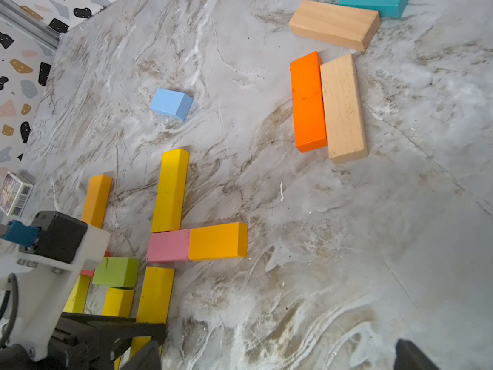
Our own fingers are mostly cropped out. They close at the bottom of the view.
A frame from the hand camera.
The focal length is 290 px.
jaw tips to the yellow bar located at 167,215 forward along the tool axis (centimetres): 20
the orange block located at 306,79 target offset from fingertips (centimetres; use signs: + is right and up and forward): 2, 6, 22
depth at the pink block located at 167,244 (centimetres): 30
gripper tip distance to the orange-yellow block located at 215,242 (centimetres): 18
the pink block located at 167,244 left or right of hand: left
the yellow bar located at 167,215 horizontal side vs hand: left
